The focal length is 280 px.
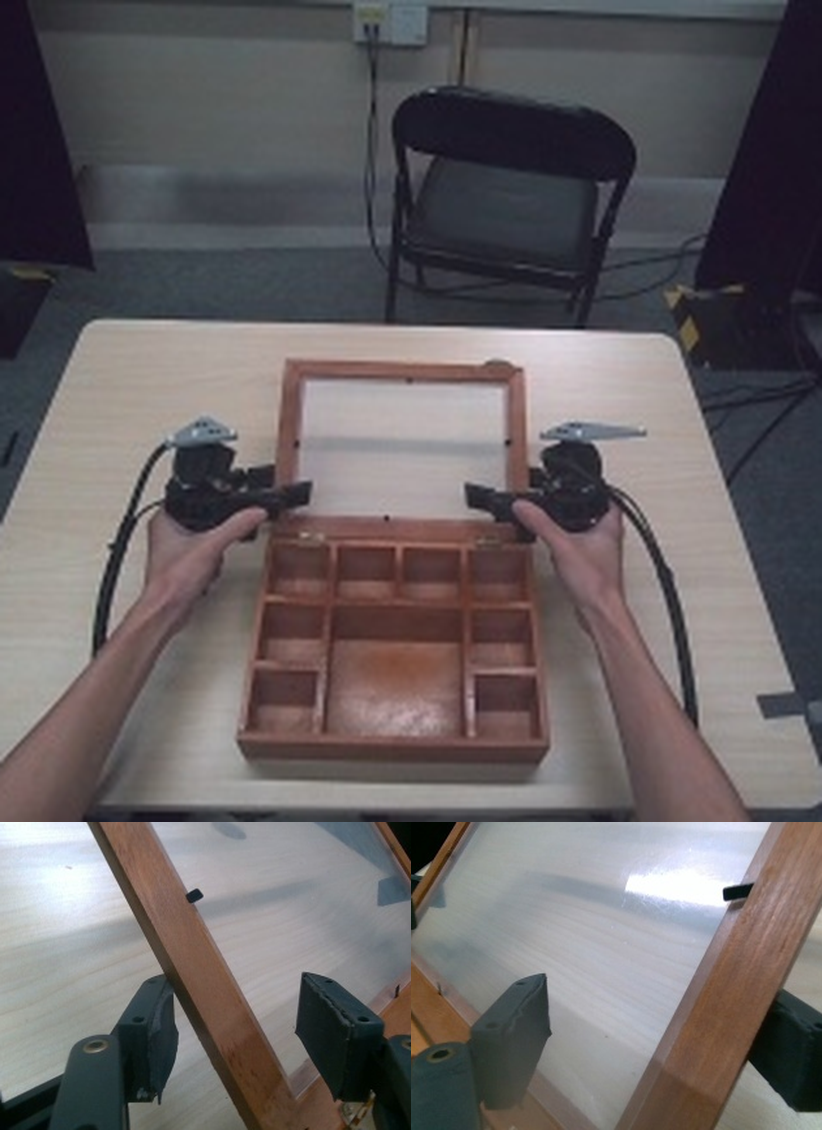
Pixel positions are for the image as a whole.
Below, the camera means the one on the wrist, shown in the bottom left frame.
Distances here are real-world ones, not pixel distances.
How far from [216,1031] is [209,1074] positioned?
72 mm

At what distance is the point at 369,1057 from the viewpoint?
69 millimetres

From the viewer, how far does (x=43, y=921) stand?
0.180 metres

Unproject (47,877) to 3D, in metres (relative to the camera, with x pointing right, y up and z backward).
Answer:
(-0.115, 0.072, -0.206)

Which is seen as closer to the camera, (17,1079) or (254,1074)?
(254,1074)

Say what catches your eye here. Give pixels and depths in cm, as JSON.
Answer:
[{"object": "rail", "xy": [207, 997], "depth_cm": 9.1}]

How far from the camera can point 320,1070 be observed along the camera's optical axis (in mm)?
84

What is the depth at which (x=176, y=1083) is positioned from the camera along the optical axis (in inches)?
5.57

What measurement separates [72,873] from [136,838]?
14.3cm

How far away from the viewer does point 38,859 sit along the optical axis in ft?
0.708

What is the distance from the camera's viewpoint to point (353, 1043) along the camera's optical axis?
0.068 m

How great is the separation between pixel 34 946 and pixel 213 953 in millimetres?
123

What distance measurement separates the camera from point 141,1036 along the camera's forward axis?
0.070 m

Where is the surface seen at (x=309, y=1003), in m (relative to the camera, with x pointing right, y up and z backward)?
(0.034, -0.009, -0.091)

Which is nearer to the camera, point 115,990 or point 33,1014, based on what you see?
point 33,1014

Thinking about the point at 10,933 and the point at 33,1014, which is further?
the point at 10,933

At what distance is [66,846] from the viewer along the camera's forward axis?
0.238 metres

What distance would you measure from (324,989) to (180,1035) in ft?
0.306
